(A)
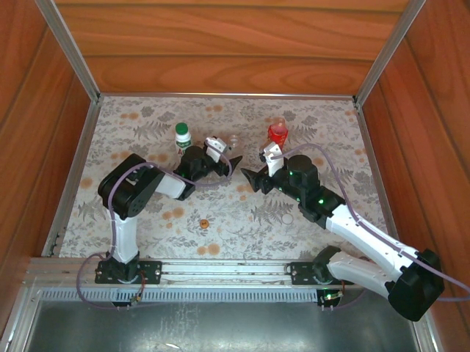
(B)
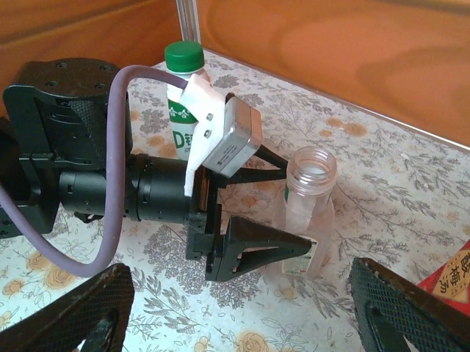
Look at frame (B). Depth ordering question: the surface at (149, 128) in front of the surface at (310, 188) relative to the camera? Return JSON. {"answer": false}
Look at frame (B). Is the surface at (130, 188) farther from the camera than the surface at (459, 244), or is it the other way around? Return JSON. {"answer": "surface at (459, 244)"}
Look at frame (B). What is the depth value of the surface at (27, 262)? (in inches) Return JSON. {"answer_in": 13.9}
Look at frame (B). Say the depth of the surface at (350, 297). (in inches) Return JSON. {"answer_in": 12.2}
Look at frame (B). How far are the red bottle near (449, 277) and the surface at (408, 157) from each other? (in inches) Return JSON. {"answer_in": 10.7}
